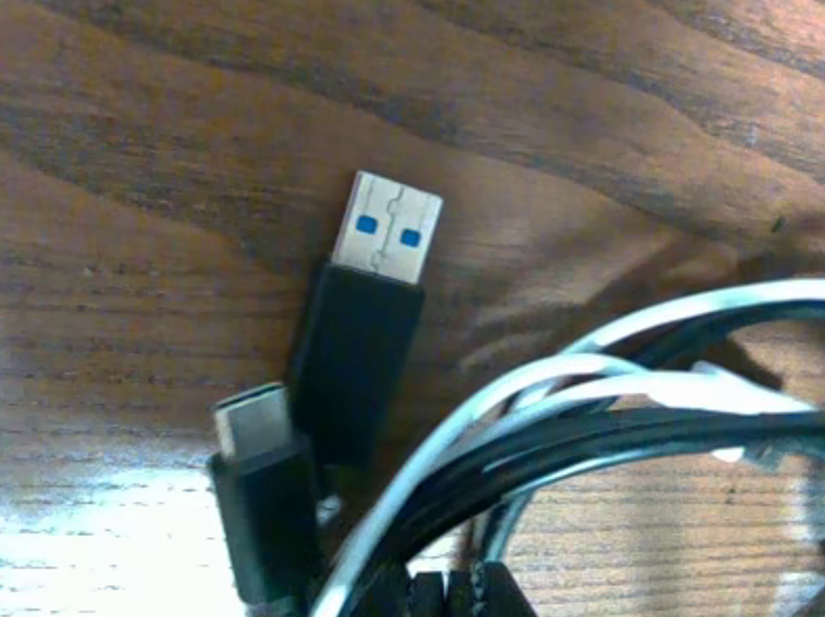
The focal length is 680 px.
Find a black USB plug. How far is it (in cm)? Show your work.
Location: (363, 314)
Edges: (316, 451), (404, 187)
Span in the image = √((404 - 316)² + (451 - 187)²) = 278 px
Physical span ≈ 3.9 cm
Depth = focal length · physical span / span in the image = 680 · 3.9 / 278 = 9.5 cm
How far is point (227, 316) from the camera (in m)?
0.091
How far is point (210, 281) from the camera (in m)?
0.089
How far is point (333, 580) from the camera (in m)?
0.099
